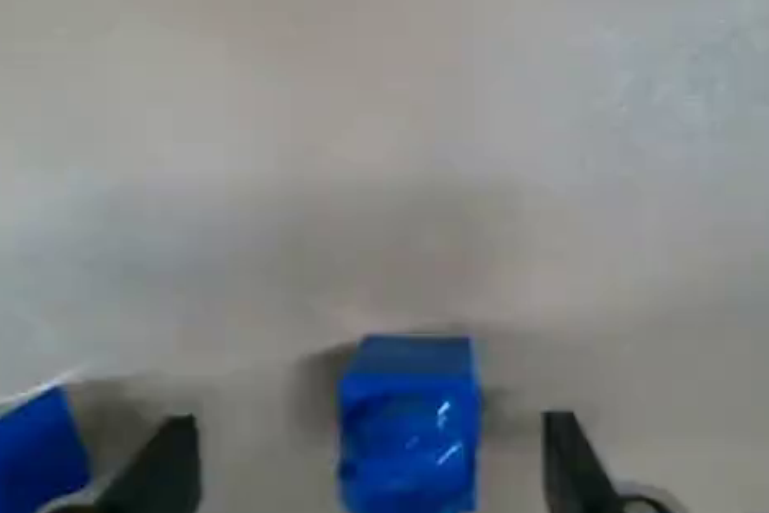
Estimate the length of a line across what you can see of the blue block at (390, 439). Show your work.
True size: about 3.0 cm
Endpoints: (340, 439), (477, 439)
Size in pixels = 477 - 340 = 137 px
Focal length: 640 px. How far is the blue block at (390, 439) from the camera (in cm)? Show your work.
Depth = focal length * true size / size in pixels = 640 * 3.0 / 137 = 14.0 cm
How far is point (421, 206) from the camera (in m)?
0.182
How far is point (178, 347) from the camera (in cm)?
18.9
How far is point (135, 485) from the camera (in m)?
0.110
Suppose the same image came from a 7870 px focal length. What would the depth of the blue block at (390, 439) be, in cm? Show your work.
Depth = focal length * true size / size in pixels = 7870 * 3.0 / 137 = 172.3 cm
